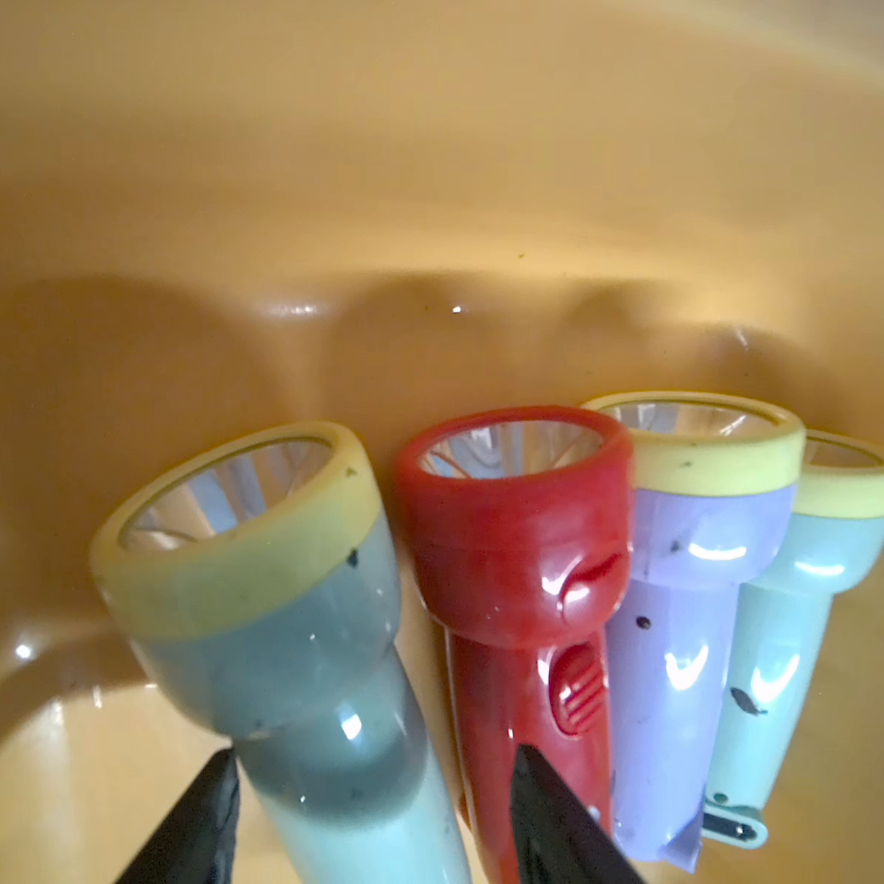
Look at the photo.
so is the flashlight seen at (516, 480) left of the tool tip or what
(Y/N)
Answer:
N
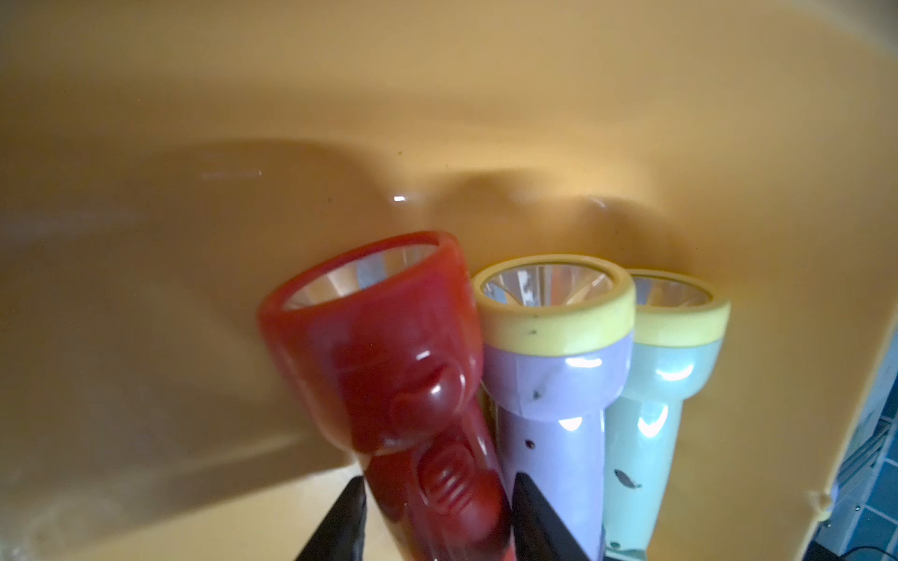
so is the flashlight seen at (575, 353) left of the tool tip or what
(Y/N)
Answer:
N
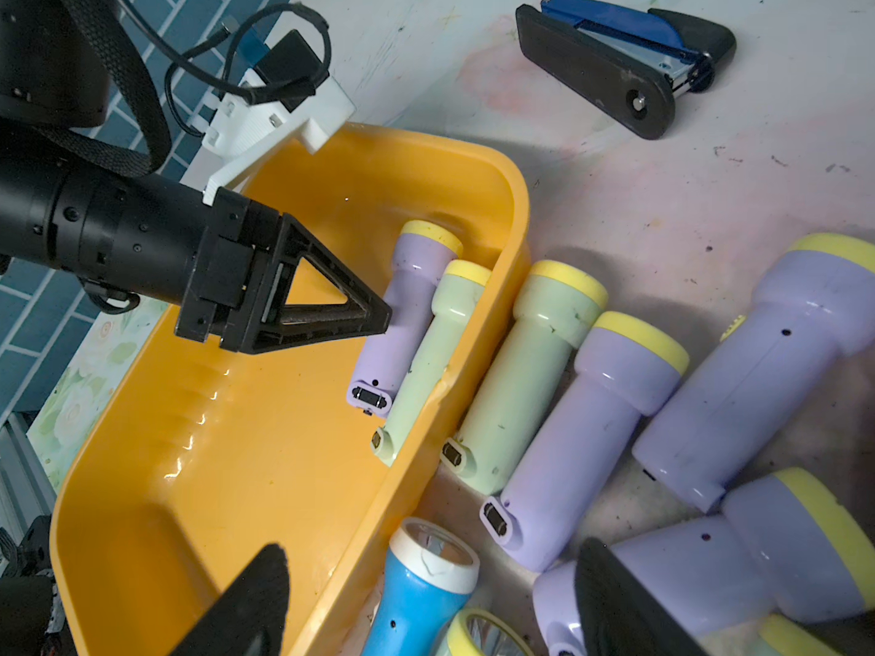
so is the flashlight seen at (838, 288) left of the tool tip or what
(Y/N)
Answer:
N
